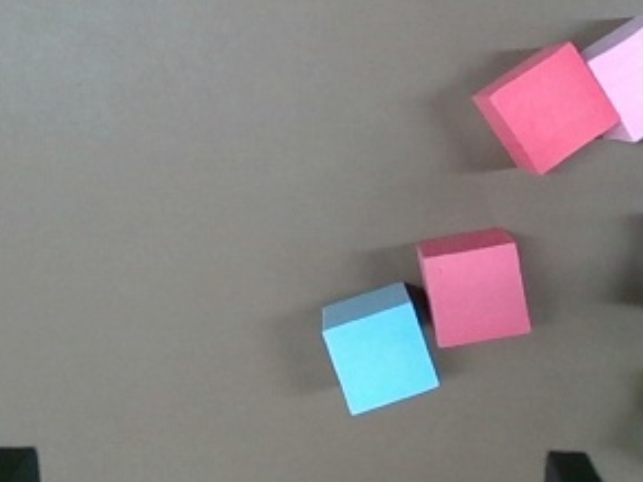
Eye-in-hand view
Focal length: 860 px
The estimated depth of the surface at (x=584, y=301) from the camera is 60.7 centimeters.
The z-distance from the camera to the surface at (x=175, y=120) is 58.4 centimeters.
From the viewpoint of this photo, the surface at (x=473, y=363) is 61.4 centimeters away.
Looking through the camera, the surface at (x=120, y=310) is about 60.7 centimeters away.
The surface at (x=564, y=383) lies at roughly 61.8 centimeters from the camera.
